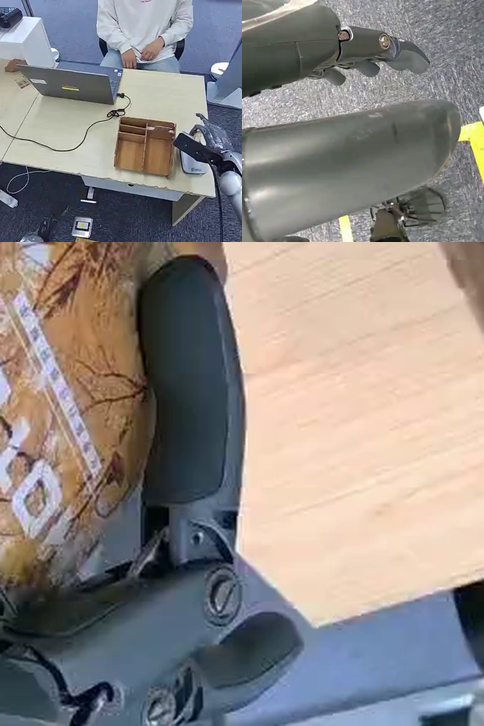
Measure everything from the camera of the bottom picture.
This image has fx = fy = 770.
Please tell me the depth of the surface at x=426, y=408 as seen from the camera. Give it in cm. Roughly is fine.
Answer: 40 cm.
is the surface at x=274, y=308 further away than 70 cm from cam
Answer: No.
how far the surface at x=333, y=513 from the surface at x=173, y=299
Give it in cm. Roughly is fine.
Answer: 36 cm.
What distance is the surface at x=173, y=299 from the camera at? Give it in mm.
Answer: 129 mm.
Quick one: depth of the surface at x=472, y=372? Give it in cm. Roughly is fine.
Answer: 38 cm.
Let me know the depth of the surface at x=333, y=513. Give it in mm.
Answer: 475 mm.
